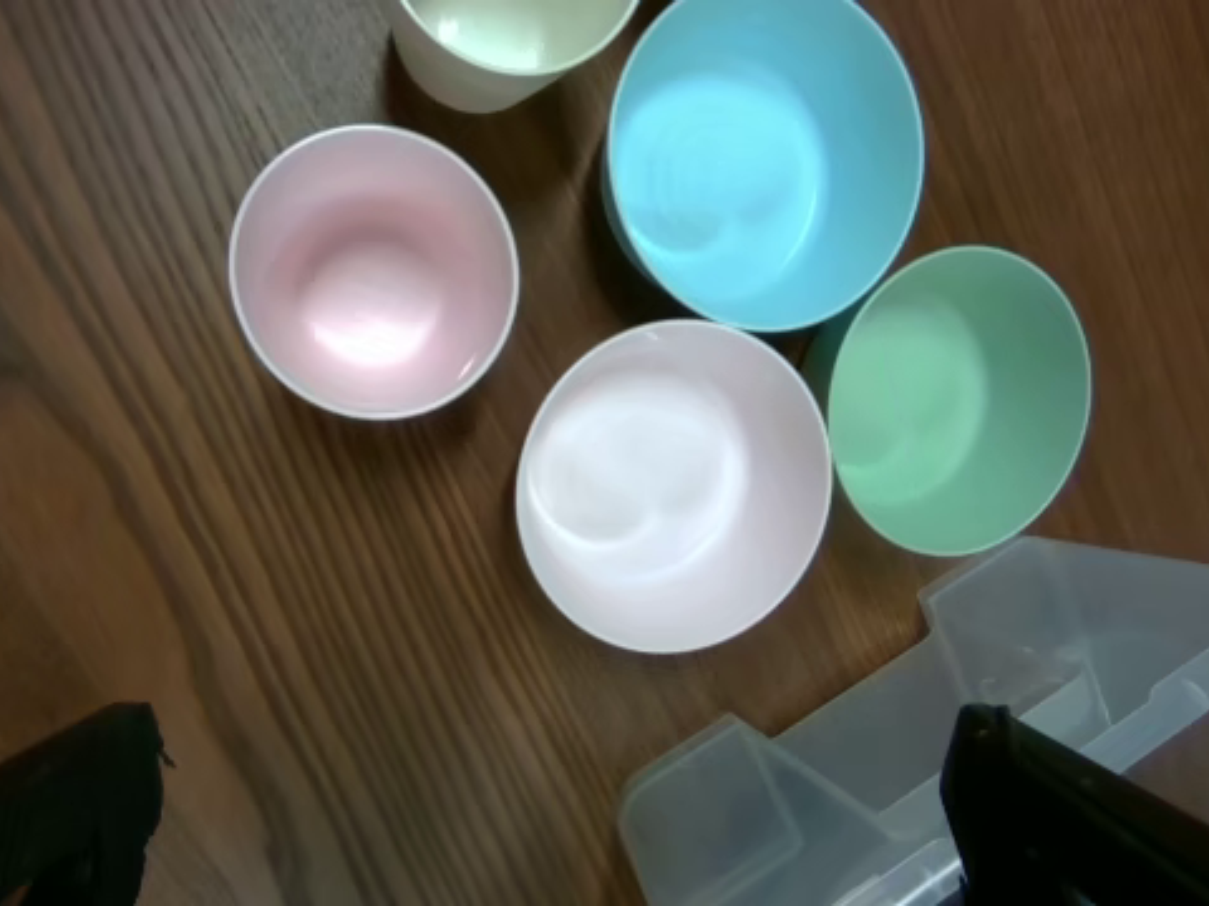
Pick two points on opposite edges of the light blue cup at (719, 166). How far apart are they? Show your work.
Actual span: about 11.4 cm
Endpoints: (608, 166), (923, 166)
Apparent span = 923 - 608 = 315 px
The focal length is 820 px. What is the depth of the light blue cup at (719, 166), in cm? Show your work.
Distance = focal length * actual span / apparent span = 820 * 11.4 / 315 = 29.7 cm
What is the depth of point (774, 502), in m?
0.318
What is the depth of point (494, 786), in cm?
33.7
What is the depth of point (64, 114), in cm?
26.7
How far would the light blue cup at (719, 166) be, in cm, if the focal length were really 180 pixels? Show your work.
Distance = focal length * actual span / apparent span = 180 * 11.4 / 315 = 6.5 cm
